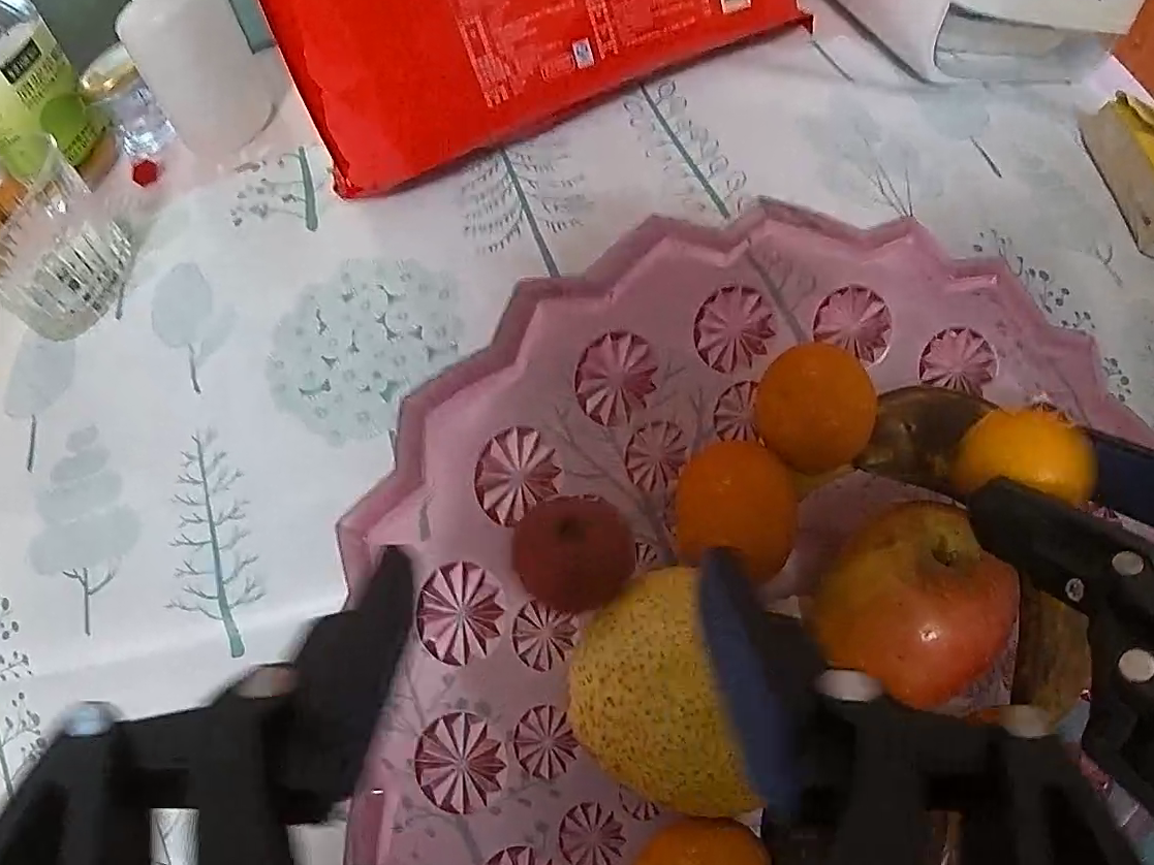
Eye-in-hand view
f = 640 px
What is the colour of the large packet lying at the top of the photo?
Bright red

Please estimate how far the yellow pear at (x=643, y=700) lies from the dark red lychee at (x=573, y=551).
roughly 2.0 in

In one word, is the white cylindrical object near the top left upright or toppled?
Upright

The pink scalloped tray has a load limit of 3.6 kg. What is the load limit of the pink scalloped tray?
The load limit of the pink scalloped tray is 3.6 kg.

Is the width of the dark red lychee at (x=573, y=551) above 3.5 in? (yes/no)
no

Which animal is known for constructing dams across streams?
The beaver

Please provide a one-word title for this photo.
Fruit

